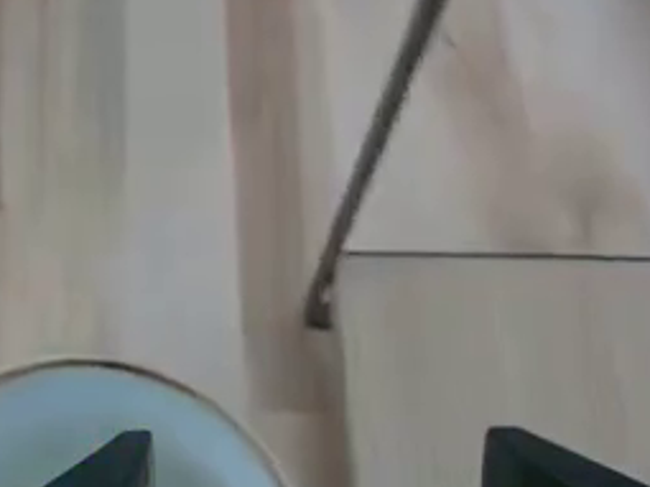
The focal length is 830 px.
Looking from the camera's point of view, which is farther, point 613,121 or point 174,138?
point 613,121

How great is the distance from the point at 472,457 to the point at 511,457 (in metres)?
0.17

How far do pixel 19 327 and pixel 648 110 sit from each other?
293 mm

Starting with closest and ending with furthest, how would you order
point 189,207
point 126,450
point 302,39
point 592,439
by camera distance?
1. point 126,450
2. point 592,439
3. point 189,207
4. point 302,39

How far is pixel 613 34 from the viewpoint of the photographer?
16.51 inches

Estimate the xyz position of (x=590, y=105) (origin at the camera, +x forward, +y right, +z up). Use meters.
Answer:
(0.394, 0.118, 0.061)

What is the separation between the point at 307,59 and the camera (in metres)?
0.38

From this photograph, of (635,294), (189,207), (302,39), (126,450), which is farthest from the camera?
(302,39)

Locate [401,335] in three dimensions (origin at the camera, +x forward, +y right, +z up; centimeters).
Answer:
(27.1, 2.4, -3.0)

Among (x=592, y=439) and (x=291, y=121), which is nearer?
(x=592, y=439)

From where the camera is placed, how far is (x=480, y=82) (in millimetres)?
390

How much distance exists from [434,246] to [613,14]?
0.17 m

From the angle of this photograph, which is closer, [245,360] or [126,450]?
[126,450]

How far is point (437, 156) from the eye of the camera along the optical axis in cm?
36.3

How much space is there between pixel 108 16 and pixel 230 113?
2.91 inches

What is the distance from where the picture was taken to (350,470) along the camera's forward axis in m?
0.25

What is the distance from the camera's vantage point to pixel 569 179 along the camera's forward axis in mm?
370

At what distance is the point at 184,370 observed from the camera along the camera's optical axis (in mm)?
298

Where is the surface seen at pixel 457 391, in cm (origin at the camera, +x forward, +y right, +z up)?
(26.6, 4.1, -4.7)

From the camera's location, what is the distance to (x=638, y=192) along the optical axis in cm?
37.2

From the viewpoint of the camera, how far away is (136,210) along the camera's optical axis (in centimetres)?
32.6

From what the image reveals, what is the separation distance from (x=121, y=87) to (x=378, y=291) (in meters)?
0.15

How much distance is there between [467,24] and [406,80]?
215 mm
